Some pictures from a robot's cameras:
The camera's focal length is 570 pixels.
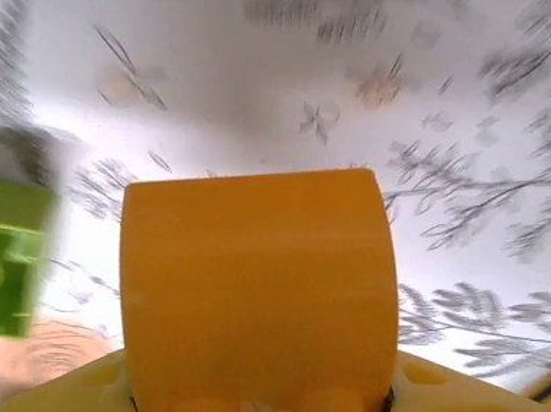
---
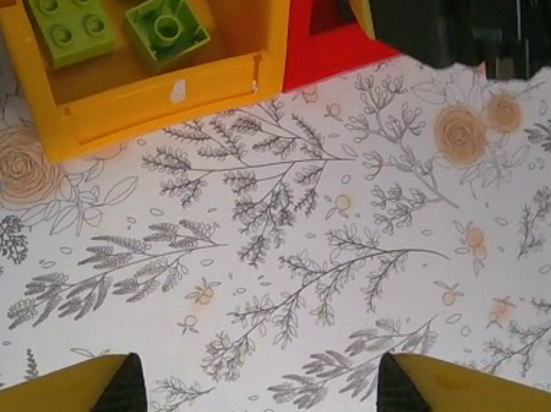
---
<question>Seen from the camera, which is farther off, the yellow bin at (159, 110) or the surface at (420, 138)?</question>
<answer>The surface at (420, 138).</answer>
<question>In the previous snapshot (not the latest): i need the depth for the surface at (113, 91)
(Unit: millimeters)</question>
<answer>I'd say 132 millimeters.</answer>
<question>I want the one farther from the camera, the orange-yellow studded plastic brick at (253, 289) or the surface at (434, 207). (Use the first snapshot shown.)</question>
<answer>Farther: the surface at (434, 207)</answer>
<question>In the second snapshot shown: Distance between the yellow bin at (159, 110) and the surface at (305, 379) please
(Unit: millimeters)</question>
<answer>Just about 162 millimeters.</answer>
